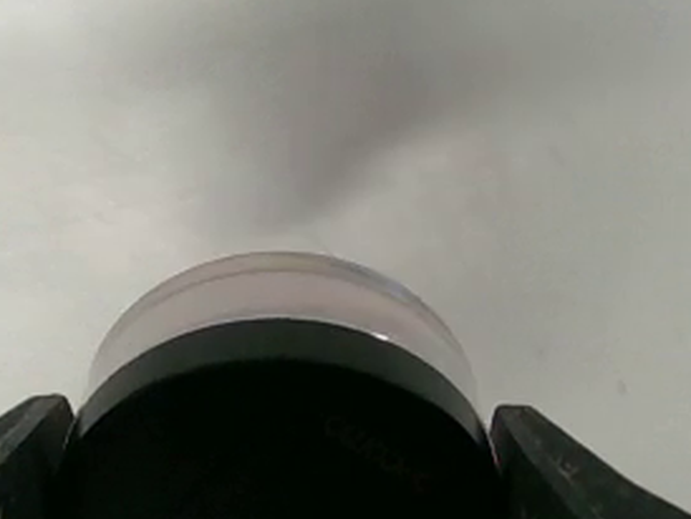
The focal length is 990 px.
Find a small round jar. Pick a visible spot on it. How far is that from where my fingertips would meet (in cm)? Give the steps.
Where the fingertips would meet: at (284, 421), depth ≈ 14.9 cm
Small round jar: at (276, 507), depth ≈ 12.8 cm
Forward = object depth - fingertip depth = 12.8 - 14.9 = -2.1 cm
Right of the fingertips ≈ 0.0 cm
Down from the fingertips ≈ 0.9 cm
Distance = sqrt(forward^2 + right^2 + down^2) = sqrt((-2.1)^2 + 0.0^2 + 0.9^2) = 2.3 cm
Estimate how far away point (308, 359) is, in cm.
12.0
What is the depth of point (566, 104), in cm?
23.0
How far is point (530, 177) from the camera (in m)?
0.237
